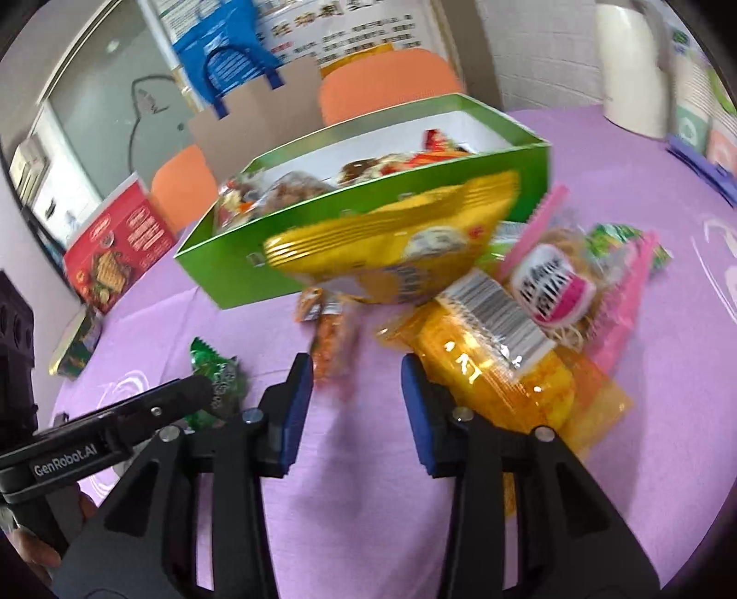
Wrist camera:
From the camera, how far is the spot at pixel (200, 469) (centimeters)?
6.3 centimeters
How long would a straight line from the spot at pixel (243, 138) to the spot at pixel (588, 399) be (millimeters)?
879 millimeters
